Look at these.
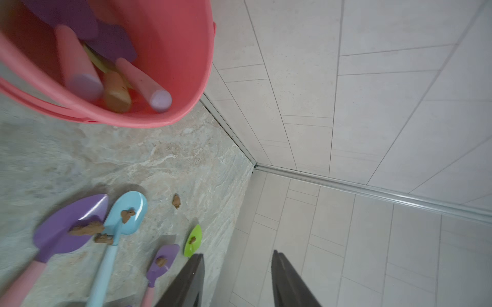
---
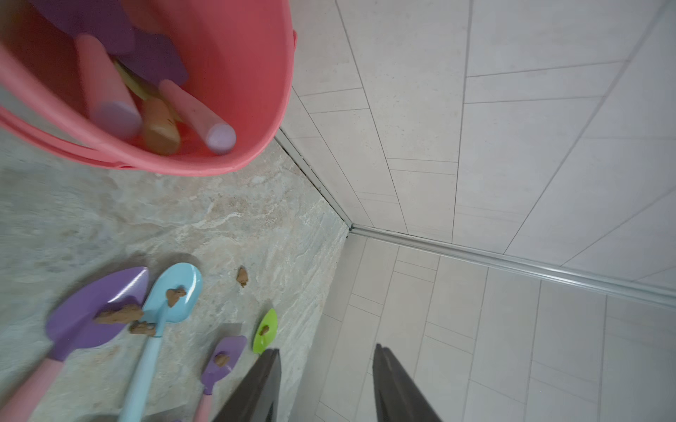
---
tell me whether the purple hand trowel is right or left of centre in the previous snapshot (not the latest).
Left.
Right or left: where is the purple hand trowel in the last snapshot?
Left.
